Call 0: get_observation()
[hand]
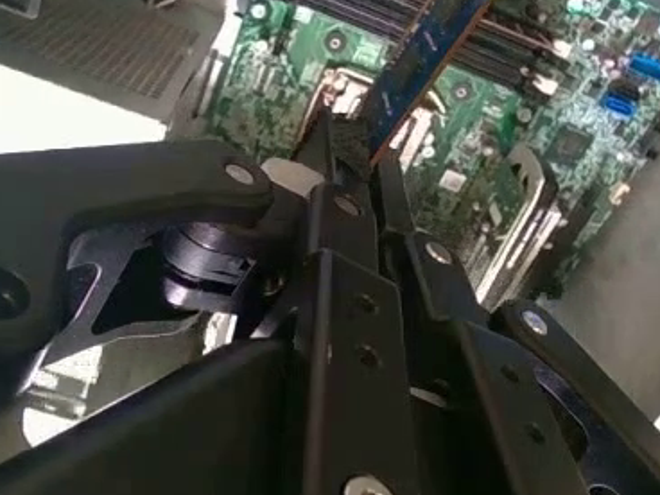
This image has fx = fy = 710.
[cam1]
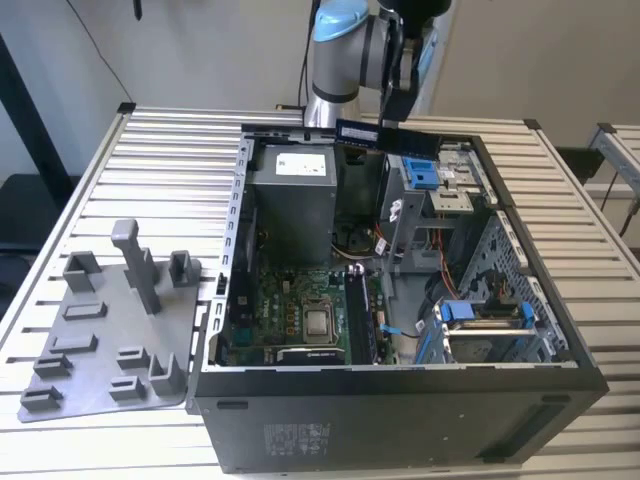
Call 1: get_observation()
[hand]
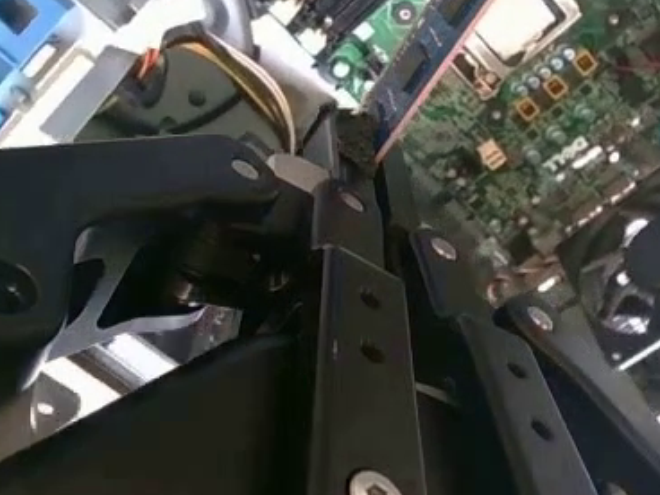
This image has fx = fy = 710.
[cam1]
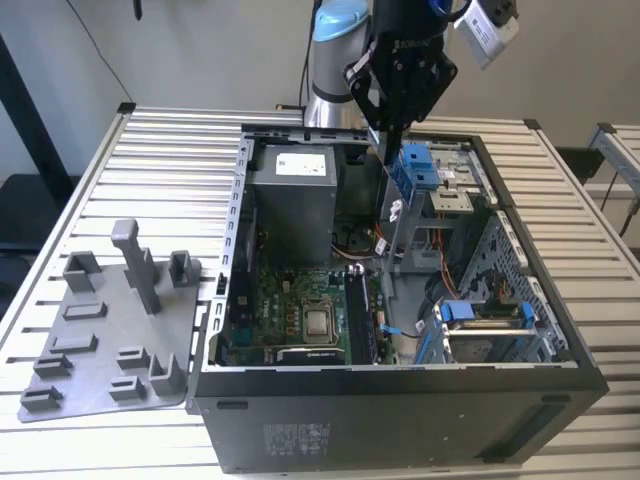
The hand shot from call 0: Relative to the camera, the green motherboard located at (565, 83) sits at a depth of 38 cm.
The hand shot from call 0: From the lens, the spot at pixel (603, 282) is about 42 cm away.
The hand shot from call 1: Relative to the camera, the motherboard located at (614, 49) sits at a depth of 36 cm.
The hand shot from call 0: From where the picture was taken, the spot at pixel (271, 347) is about 9 cm away.
